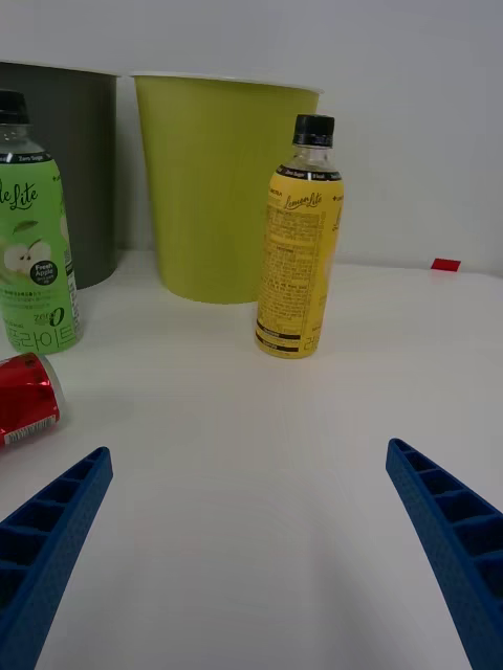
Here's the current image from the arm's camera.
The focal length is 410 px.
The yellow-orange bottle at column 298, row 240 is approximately 6.1cm in width.
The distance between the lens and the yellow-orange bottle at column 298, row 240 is 33.1cm.
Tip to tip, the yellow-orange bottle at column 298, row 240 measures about 20.3cm.
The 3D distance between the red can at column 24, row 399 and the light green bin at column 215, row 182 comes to 26.8cm.
